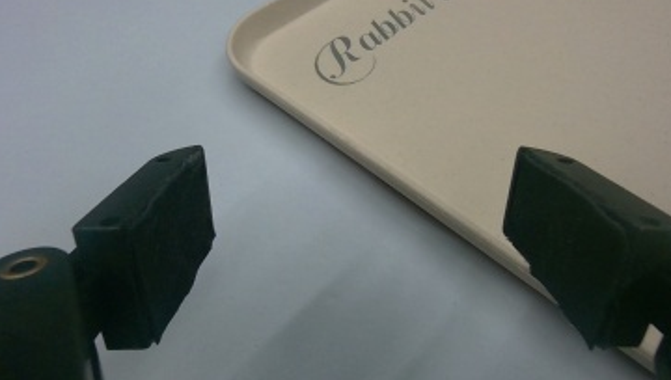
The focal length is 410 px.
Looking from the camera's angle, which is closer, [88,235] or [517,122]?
[88,235]

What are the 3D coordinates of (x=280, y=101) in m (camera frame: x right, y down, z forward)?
(-0.024, -0.038, 0.175)

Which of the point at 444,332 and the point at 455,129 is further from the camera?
the point at 455,129

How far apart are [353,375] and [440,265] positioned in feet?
0.152

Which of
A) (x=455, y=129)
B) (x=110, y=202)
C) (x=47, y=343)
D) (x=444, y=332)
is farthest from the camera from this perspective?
(x=455, y=129)

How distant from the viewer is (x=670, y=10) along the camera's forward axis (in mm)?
206

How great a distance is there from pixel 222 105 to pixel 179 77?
0.108ft

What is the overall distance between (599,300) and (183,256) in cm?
8.3

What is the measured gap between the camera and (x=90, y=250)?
6.9 cm

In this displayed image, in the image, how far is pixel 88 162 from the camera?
0.174m

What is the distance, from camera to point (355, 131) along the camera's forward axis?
0.170 metres

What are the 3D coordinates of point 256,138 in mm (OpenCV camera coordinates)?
(-34, -22, 176)

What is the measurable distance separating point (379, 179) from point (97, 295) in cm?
11.0

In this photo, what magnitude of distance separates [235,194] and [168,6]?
14.9 cm

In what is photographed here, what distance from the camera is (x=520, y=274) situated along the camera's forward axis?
0.419 ft

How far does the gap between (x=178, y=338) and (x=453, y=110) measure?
138mm

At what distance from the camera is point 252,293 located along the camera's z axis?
137mm

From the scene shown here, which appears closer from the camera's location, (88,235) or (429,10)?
(88,235)

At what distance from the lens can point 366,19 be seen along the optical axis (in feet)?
0.702

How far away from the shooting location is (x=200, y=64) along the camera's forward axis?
0.678 ft

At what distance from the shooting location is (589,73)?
0.182 meters

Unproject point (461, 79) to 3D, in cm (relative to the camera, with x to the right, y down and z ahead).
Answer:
(5.8, -5.1, 18.5)

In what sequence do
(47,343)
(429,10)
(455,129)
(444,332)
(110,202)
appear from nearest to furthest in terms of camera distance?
(47,343), (110,202), (444,332), (455,129), (429,10)
